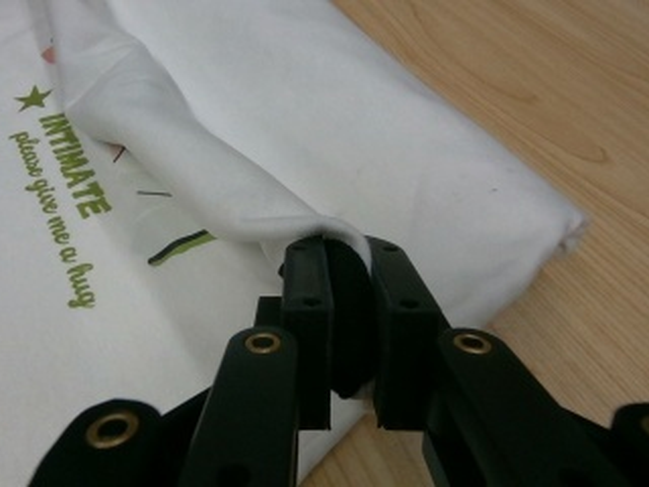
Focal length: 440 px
How big is the depth gap between the spot at (189, 149) and the spot at (268, 362)? Reply in plain English.
=> Along the optical axis, the spot at (189, 149) is offset behind the spot at (268, 362) by 3 inches.
Can you tell me which is farther away, the spot at (120, 197) or the spot at (3, 78)? Reply in plain English.
=> For the spot at (120, 197) versus the spot at (3, 78), the deeper object is the spot at (3, 78).
Not the pixel distance, the real one: how far is the spot at (3, 78) from the spot at (21, 400)? Reply in plain English.
=> Measured point to point, the spot at (3, 78) and the spot at (21, 400) are 6 inches apart.
distance camera the spot at (242, 408)
Reply in plain English.
=> The z-distance from the camera to the spot at (242, 408) is 2 inches.
How far is the spot at (497, 114) from me, looking through this camera? Reply in plain English.
=> The range from the camera to the spot at (497, 114) is 8 inches.
